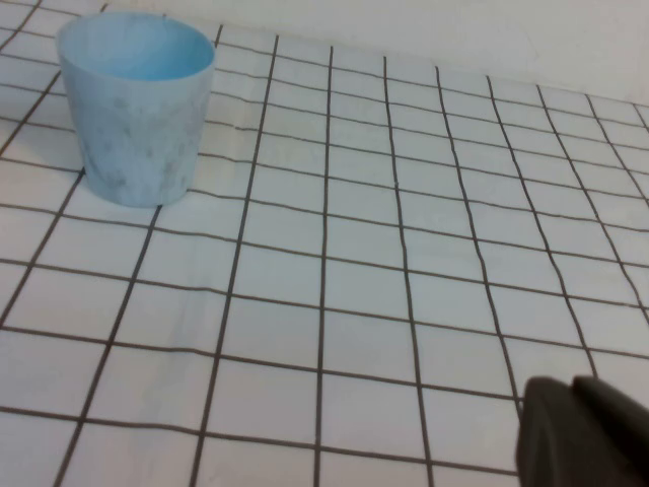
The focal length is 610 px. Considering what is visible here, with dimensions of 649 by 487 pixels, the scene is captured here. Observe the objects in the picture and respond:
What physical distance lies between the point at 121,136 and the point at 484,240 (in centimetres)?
23.2

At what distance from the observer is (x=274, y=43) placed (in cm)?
54.9

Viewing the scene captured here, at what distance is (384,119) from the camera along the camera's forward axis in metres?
0.493

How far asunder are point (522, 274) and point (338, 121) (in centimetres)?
18.5

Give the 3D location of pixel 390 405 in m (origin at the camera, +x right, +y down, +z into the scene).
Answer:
(0.032, 0.071, 0.293)

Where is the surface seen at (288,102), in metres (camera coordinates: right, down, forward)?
(-0.027, -0.120, 0.480)

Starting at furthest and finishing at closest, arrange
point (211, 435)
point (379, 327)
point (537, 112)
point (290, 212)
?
point (537, 112)
point (290, 212)
point (379, 327)
point (211, 435)

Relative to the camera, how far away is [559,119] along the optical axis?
558 millimetres

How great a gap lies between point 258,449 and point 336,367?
0.194 feet

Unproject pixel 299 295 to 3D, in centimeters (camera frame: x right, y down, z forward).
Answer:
(-1.2, 2.1, 33.2)

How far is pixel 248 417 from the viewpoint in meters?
0.271

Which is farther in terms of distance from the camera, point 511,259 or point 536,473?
point 511,259

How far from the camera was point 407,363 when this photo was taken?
0.314 meters

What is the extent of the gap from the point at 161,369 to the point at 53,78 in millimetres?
264

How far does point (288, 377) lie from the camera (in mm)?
291

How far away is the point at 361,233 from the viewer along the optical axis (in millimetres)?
381

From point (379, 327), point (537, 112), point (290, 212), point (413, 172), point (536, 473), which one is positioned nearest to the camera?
point (536, 473)

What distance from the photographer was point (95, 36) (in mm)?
334

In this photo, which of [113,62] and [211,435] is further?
[113,62]

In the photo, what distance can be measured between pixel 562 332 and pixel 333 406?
152 mm

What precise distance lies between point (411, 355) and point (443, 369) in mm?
18

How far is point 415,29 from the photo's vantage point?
0.569 m
